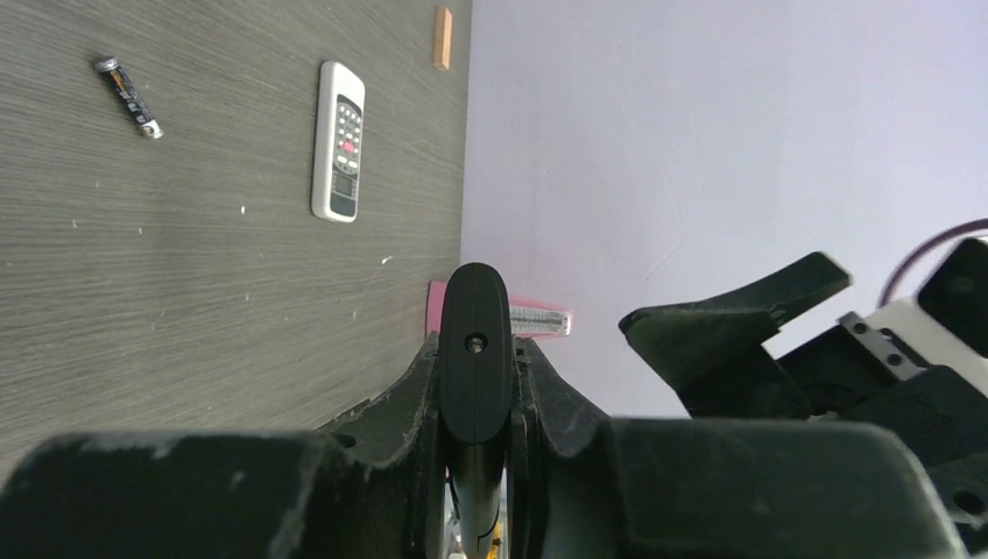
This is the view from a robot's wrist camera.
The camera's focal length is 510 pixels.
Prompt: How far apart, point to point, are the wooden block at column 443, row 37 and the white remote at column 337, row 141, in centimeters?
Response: 32.6 centimeters

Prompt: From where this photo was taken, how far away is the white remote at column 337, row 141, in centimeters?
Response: 42.6 centimeters

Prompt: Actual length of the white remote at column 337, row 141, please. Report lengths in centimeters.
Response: 13.6 centimeters

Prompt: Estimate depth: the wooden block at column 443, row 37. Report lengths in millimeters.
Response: 670 millimeters

